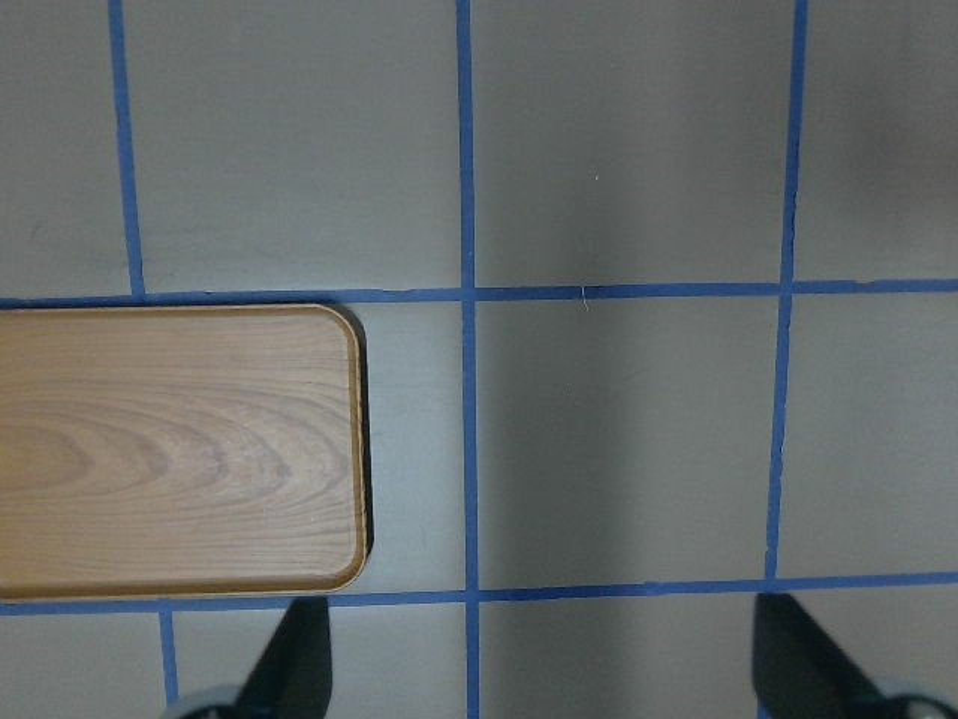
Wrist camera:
What's the lateral misalignment of the wooden tray at (163, 450) relative to the jaws in centimetres?
The horizontal offset in the image from the tool tip to the wooden tray at (163, 450) is 25.5 cm left.

What advance is still needed to bring the fingertips level with the wooden tray at (163, 450) in centimetres?
The remaining forward travel before the fingers are even with the wooden tray at (163, 450) is 36.3 cm.

